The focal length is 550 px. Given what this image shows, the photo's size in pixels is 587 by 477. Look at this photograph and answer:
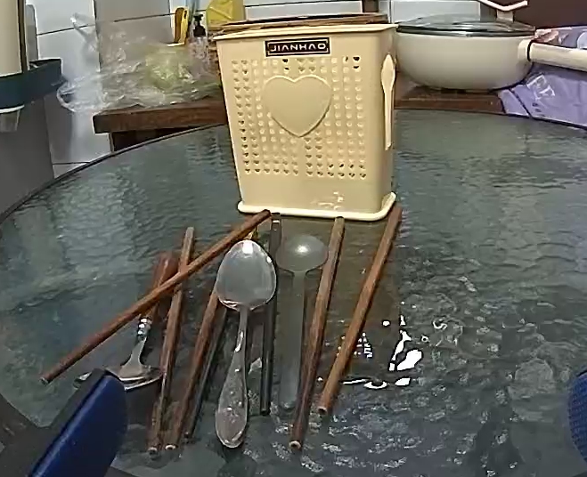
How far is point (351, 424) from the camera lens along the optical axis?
23.9 centimetres

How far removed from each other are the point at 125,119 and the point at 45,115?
0.242 metres

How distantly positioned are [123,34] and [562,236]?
3.169 ft

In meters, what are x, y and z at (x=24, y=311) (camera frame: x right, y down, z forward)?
(-0.190, 0.053, 0.351)

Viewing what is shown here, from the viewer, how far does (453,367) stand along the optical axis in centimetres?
26.8

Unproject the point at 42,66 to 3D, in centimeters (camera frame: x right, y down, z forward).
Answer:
(-49.6, -32.7, 95.2)

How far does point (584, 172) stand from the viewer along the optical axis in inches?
20.40

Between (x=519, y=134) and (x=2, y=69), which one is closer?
(x=519, y=134)

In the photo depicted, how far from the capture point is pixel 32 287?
0.385 m

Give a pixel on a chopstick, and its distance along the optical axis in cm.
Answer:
[157, 296], 33.4 cm

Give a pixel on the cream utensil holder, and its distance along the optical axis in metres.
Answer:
(312, 119), 0.424 metres

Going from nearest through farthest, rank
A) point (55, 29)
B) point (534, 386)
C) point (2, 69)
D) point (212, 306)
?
point (534, 386)
point (212, 306)
point (2, 69)
point (55, 29)

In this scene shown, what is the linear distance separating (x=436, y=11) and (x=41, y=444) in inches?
54.72

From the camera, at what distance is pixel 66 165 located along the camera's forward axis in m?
1.166

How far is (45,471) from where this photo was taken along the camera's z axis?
79 mm

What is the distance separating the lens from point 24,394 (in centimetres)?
26.6

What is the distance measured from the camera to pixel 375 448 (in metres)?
0.223

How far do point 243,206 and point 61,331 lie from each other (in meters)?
0.209

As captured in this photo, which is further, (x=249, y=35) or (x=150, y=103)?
(x=150, y=103)
